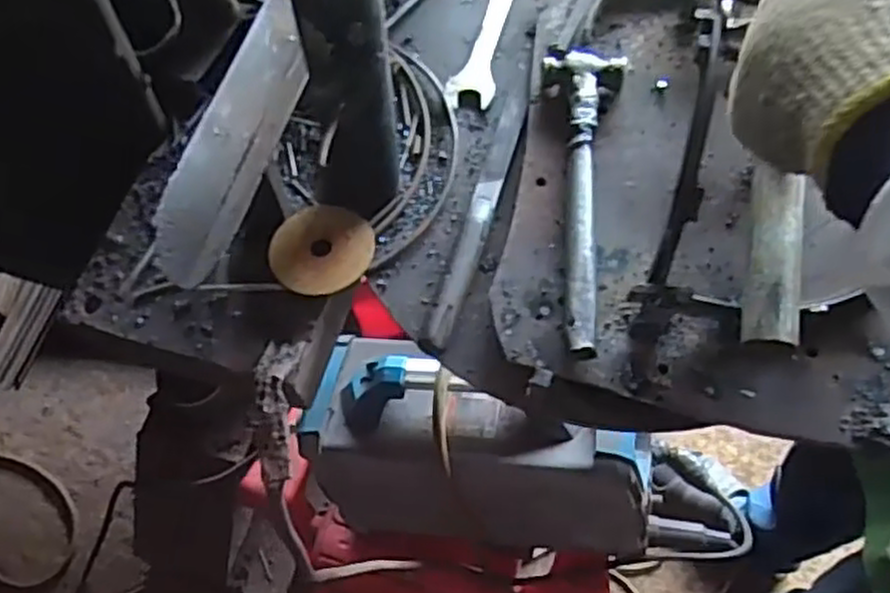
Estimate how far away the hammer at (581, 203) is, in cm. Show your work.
Opposite edges: (602, 55), (570, 352)
True span across the line of sight ≈ 20.6 cm
Span in pixels = √((602 − 570)² + (352 − 55)²) = 299 px
Focal length ≈ 770 px
Depth = focal length × true span / span in pixels = 770 × 20.6 / 299 = 53.1 cm
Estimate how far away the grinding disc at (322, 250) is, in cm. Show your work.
Opposite edges: (267, 250), (375, 250)
True span across the line of sight ≈ 7.8 cm
Span in pixels = 375 − 267 = 108 px
Depth = focal length × true span / span in pixels = 770 × 7.8 / 108 = 55.6 cm
